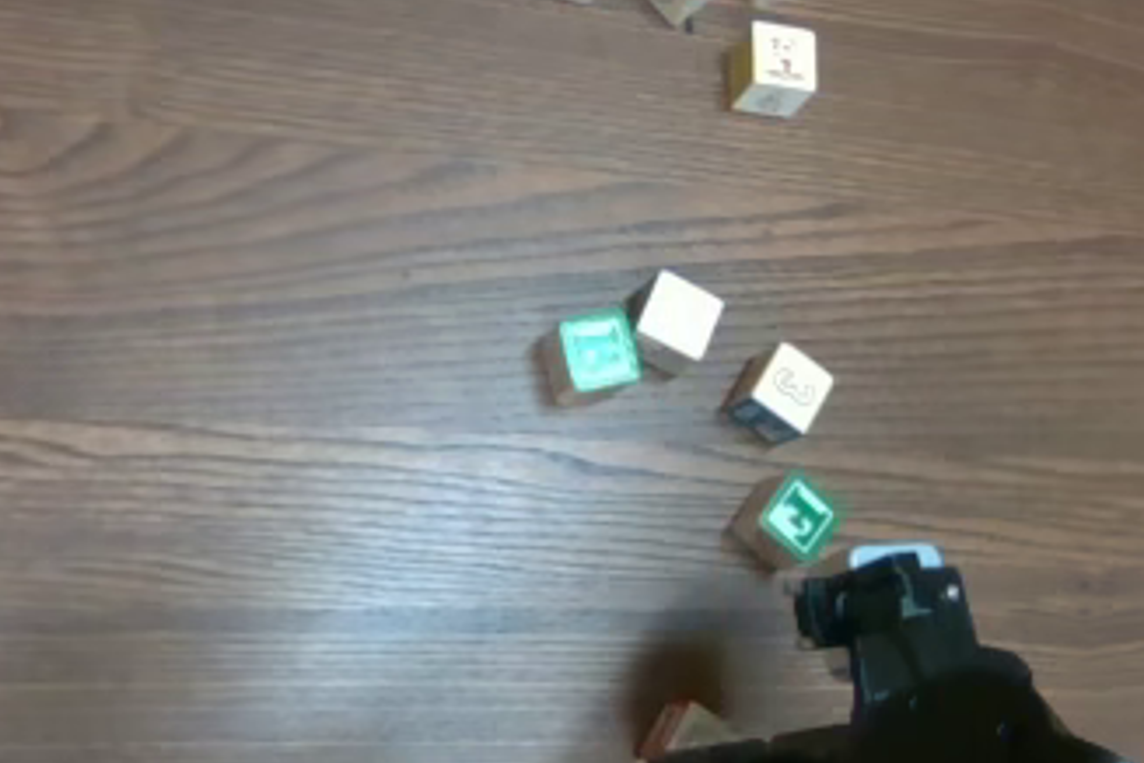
Operator: Suppose the green block at (x=596, y=334) is moved to where the pale block at (x=774, y=400) now sits. Which way does it go in the image, right or left?
Robot: Right
Operator: If the robot pushed the pale block at (x=774, y=400) sideways toward the green block at (x=596, y=334), would it push to the right or left, as seen by the camera?
Robot: Left
